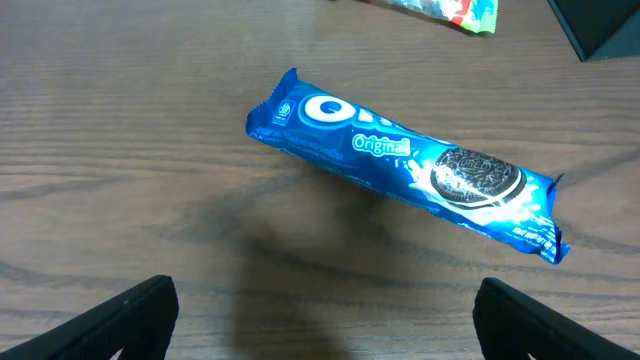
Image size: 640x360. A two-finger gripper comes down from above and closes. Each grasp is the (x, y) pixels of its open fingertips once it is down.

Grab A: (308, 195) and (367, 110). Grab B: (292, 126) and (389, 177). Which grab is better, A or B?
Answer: A

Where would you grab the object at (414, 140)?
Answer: [[328, 211], [385, 112]]

